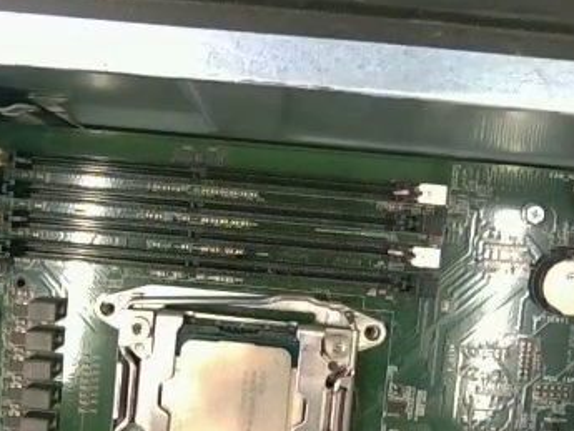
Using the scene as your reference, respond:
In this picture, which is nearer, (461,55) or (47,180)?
(461,55)

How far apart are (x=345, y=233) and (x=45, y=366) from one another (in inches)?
4.57

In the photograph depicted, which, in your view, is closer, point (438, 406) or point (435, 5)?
point (435, 5)

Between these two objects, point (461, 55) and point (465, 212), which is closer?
point (461, 55)

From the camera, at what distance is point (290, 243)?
0.234 meters

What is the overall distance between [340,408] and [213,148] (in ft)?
0.333

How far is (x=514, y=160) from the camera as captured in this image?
0.229 m

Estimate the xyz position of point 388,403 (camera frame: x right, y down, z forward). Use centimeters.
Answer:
(3.7, 6.8, 23.8)

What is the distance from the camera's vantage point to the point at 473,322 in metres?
0.239

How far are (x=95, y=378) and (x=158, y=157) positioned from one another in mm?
83

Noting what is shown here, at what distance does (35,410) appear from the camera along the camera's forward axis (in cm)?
23.1

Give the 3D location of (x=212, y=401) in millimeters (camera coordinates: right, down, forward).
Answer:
(-26, 65, 228)

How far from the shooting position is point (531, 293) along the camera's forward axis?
23.9cm

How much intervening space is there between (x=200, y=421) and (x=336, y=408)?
4.8cm

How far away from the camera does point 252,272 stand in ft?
0.768

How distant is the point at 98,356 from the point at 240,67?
0.176 metres

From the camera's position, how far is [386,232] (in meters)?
0.234

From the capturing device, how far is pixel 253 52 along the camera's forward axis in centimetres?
8.4

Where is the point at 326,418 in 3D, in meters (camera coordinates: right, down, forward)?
(0.014, 0.072, 0.231)

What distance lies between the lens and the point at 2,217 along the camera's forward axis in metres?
0.220

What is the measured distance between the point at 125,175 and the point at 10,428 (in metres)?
0.102
